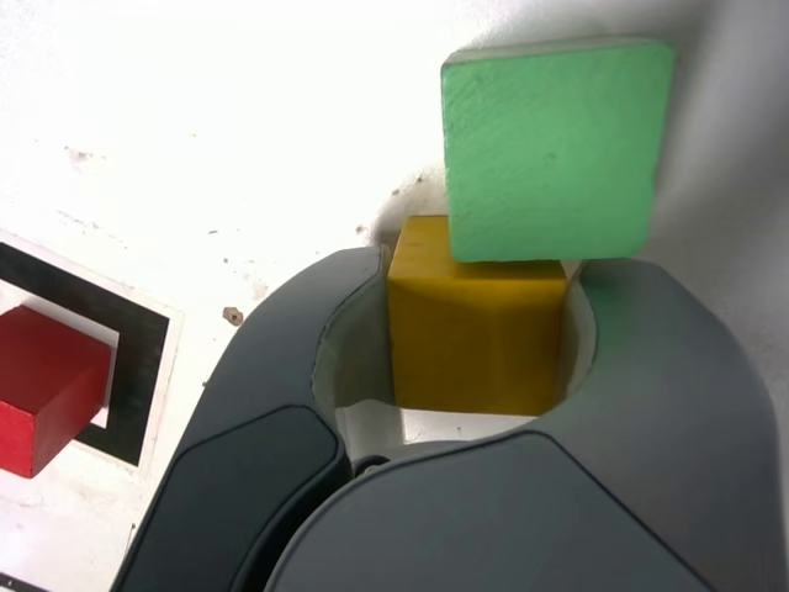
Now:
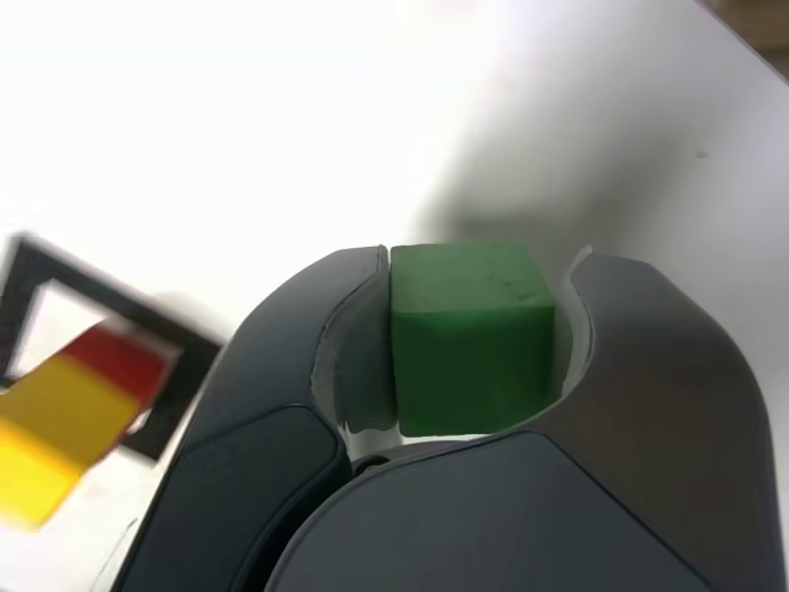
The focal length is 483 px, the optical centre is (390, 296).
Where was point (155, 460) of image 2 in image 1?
[135, 460]
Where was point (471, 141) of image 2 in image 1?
out of view
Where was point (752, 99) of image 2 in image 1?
out of view
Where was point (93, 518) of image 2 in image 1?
[94, 520]
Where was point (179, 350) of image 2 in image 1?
[116, 333]
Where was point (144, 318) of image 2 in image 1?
[69, 293]
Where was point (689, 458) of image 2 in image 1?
on the gripper
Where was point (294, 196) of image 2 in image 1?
[197, 93]
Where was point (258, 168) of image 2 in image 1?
[137, 55]
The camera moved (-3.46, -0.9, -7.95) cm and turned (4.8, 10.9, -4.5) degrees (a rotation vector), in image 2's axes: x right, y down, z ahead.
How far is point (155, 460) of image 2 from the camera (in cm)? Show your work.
In image 1: (135, 460)
Lens distortion: small
Without the rotation = (135, 460) rotated by (-4.8, -10.9, 4.5) degrees = (-26, 505)
Shift in x = -26 - 155 = -181 px
Pixels from centre = -26 - 390 = -416 px
Depth = (focal length · move right - pixels from centre · move ahead) / shift = (483 · (-3.46) - (-416) · (-7.95)) / (-181) = (-1671.18 - 3307.2) / (-181) = -4978.38 / (-181) = 27.5 cm
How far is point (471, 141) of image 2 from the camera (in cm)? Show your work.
In image 1: out of view, so can't triangulate
Estimated depth ≈ 19.6 cm
